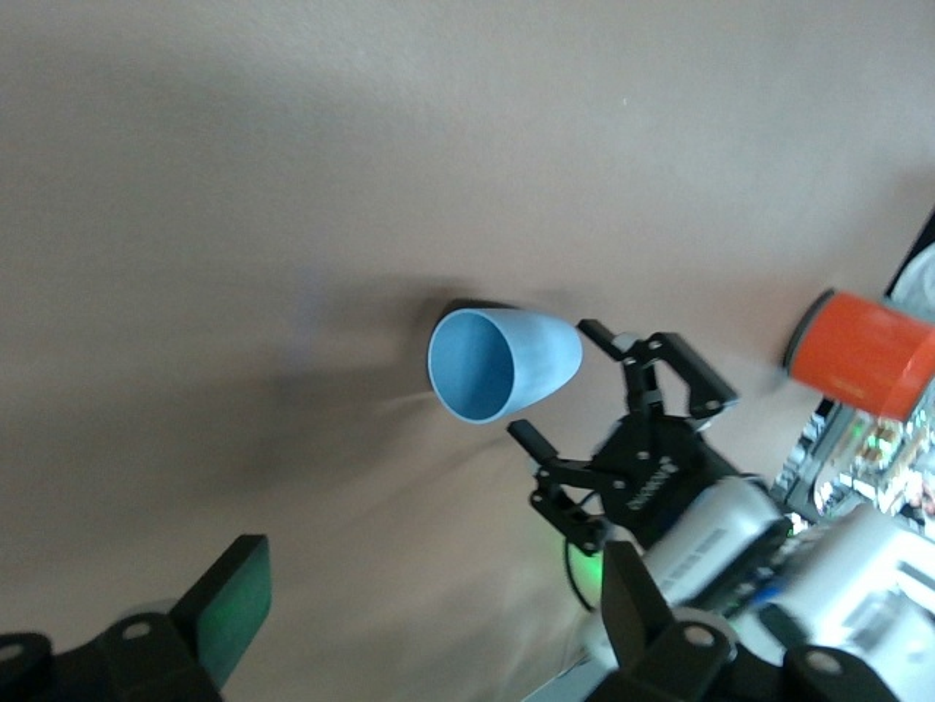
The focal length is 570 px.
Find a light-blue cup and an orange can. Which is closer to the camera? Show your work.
Light-blue cup: at (498, 361), depth ≈ 42.5 cm
Orange can: at (862, 351), depth ≈ 91.4 cm
Compare the depths: 42.5 < 91.4
Closer to the camera: light-blue cup
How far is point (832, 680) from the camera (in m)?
0.09
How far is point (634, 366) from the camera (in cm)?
39.4
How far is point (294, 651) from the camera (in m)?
0.47
